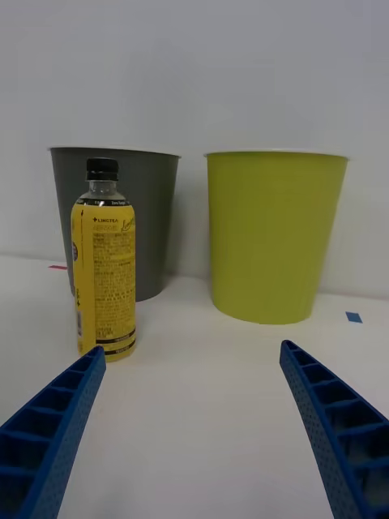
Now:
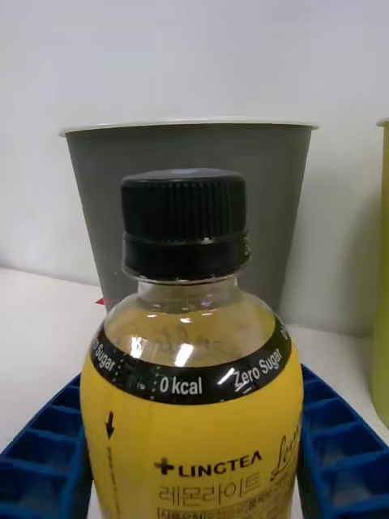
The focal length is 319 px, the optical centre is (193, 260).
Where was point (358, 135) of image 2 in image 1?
hidden
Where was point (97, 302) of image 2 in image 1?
[51, 266]
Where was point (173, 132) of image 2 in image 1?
[107, 151]
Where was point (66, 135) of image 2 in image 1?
[50, 149]
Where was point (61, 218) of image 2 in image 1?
[22, 208]
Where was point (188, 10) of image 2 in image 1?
[119, 87]
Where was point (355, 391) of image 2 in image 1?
[205, 297]
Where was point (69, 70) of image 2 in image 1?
[39, 108]
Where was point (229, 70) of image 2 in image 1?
[142, 122]
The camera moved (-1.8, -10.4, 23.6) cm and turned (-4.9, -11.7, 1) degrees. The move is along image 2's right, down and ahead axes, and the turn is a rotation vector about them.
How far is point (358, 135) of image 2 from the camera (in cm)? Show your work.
Match in image 1: hidden, so can't triangulate
Depth ≈ 30.6 cm
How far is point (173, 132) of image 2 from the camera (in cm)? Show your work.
Match in image 1: (107, 151)
Lens distortion: small
Without the rotation = (107, 151) rotated by (4.9, 11.7, -1) degrees = (170, 125)
Disparity in y = 125 − 132 = -7 px, too small to triangulate
Depth ≈ 17.7 cm
